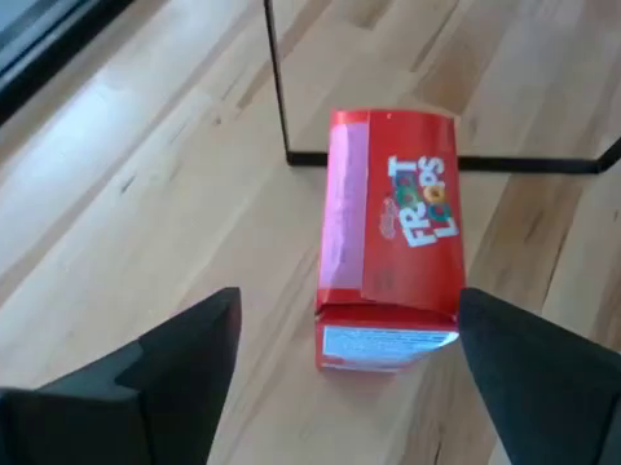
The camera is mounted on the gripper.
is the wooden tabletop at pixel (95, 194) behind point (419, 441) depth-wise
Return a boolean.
True
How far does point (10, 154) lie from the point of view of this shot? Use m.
0.280 m
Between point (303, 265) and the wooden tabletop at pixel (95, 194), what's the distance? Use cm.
14.1 cm
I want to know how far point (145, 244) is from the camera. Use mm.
251 mm
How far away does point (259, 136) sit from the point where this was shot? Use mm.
281 mm
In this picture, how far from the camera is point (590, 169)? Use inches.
10.4 in
